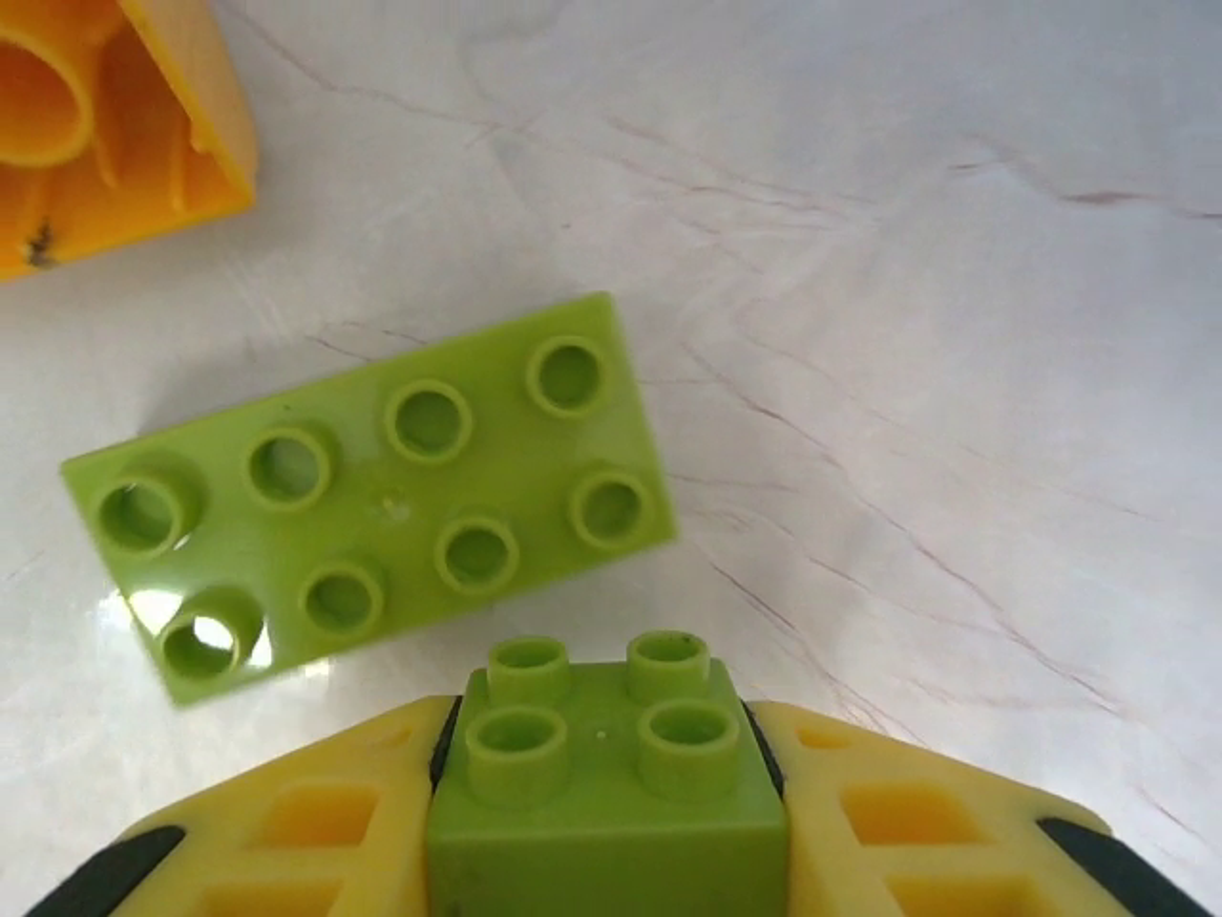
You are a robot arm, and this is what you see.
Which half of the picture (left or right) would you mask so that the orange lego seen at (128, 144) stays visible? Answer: right
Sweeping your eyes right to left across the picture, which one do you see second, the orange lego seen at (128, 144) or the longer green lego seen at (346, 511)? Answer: the orange lego
